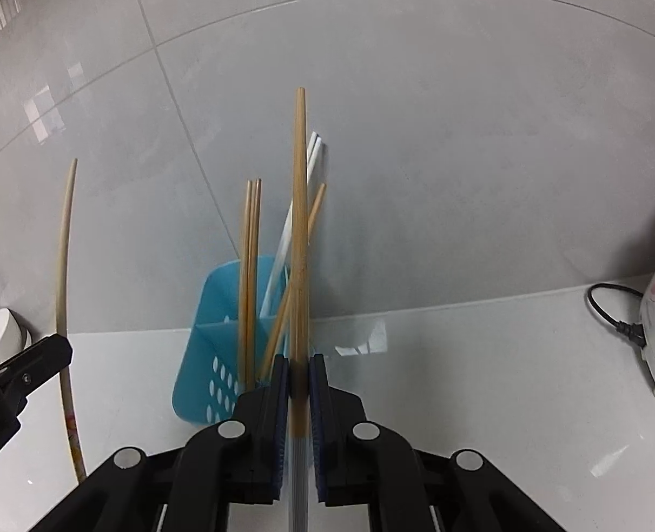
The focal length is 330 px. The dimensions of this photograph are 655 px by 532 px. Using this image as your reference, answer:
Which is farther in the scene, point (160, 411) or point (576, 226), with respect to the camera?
point (160, 411)

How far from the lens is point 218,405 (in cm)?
25.8

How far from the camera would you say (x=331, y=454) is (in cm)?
7.1

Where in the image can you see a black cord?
(606, 314)

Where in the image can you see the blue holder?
(212, 342)

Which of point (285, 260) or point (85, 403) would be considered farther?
point (85, 403)

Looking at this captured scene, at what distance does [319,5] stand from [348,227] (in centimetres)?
19.9

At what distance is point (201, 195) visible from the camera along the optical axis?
0.29m

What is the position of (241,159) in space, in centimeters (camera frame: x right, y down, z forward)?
(-7.2, -9.2, 26.8)

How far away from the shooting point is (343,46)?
0.674 feet

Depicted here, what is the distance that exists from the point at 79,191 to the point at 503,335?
495mm

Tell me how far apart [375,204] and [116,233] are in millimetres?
280

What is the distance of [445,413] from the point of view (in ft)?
0.94

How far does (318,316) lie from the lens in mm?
400

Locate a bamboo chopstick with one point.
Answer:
(300,201)

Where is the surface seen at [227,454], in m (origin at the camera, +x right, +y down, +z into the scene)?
(-0.023, 0.045, 0.067)

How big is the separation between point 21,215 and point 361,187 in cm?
42.4

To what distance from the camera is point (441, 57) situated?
0.673ft

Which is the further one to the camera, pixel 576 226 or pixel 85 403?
pixel 85 403

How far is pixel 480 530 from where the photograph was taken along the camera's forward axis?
44 mm
